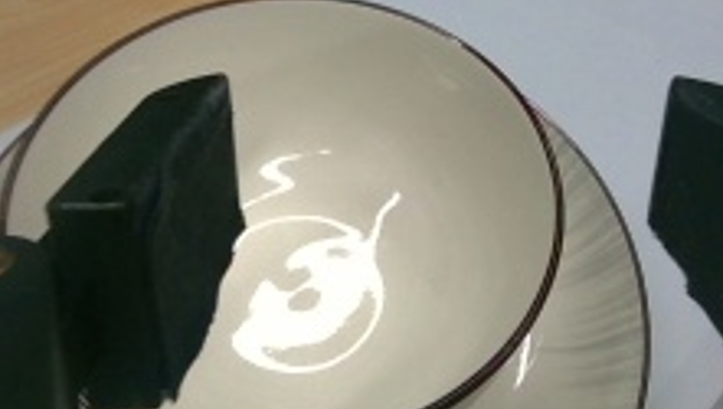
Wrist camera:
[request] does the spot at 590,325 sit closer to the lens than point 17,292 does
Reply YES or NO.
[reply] NO
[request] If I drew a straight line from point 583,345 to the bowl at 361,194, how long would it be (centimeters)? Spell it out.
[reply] Eight centimetres
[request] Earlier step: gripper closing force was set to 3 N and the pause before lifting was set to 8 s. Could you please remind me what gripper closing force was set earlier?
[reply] 3 N
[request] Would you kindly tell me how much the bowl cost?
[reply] I'm afraid the photo can't tell me what the bowl cost.
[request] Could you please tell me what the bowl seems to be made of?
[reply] It seems to be made of glazed ceramic.
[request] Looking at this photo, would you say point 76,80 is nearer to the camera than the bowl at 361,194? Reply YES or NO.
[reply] YES
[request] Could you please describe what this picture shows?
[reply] A shiny, pale bowl with a dark rim sits over another pale, dark-rimmed dish on a white and wood-toned surface, with dark gripper fingers on either side.
